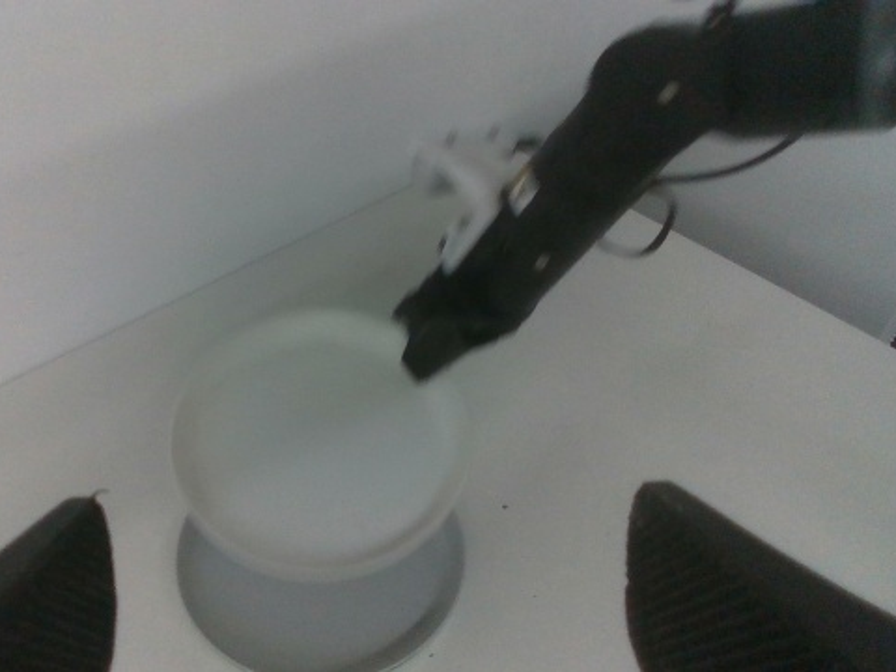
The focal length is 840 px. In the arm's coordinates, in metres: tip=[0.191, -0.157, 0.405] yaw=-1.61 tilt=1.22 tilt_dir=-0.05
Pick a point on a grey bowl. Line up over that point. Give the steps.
Grey bowl: pixel (303, 613)
Where the gripper would land: below the image
Offset right in the image ≈ -0.029 m
Offset up in the image ≈ 0.211 m
Image right, in the arm's axes = (cos(yaw), sin(yaw)) = (cos(-1.61), sin(-1.61)) = (-0.039, -0.999)
Image up, in the arm's axes = (-sin(yaw), cos(yaw)) = (0.999, -0.039)
Move = offset right * image right + offset up * image up = -0.029 * (-0.039, -0.999) + 0.211 * (0.999, -0.039) = (0.212, 0.021) m
Goal = tip + move = (0.191, -0.157) + (0.212, 0.021) = (0.403, -0.136) m
Distance to move = sqrt(0.212^2 + 0.021^2) = 0.213 m
Lined up already (within 0.02 m)? 0.213 >= 0.02, so no
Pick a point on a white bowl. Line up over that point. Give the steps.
White bowl: pixel (312, 448)
Where the gripper would land: below the image
Offset right in the image ≈ -0.021 m
Offset up in the image ≈ 0.283 m
Image right, in the arm's axes = (cos(yaw), sin(yaw)) = (cos(-1.61), sin(-1.61)) = (-0.039, -0.999)
Image up, in the arm's axes = (-sin(yaw), cos(yaw)) = (0.999, -0.039)
Move = offset right * image right + offset up * image up = -0.021 * (-0.039, -0.999) + 0.283 * (0.999, -0.039) = (0.284, 0.010) m
Goal = tip + move = (0.191, -0.157) + (0.284, 0.010) = (0.475, -0.147) m
Distance to move = sqrt(0.284^2 + 0.010^2) = 0.284 m
Lined up already (within 0.02 m)? 0.284 >= 0.02, so no
